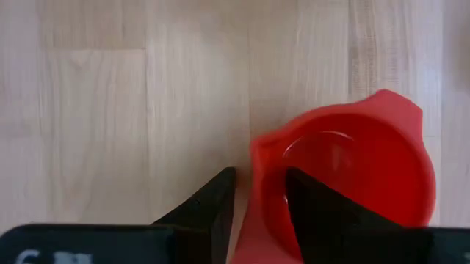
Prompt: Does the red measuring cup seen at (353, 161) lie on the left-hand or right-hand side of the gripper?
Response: Right

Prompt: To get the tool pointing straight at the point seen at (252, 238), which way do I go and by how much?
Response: Left 0.3 cm and down 2.7 cm

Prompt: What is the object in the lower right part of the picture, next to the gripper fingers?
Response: A red cup-like container

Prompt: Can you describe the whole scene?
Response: The view looks down on a light wooden surface made of joined strips. A red, open container sits toward the lower right, with the dark fingers of a gripper reaching over its near side. The rest of the surface is mostly clear.

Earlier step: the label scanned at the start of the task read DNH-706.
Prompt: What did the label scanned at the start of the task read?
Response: The label read DNH-706.

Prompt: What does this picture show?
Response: A black gripper is at a red, cup-like container with a pointed spout or tab on its rim, above a light wooden surface.

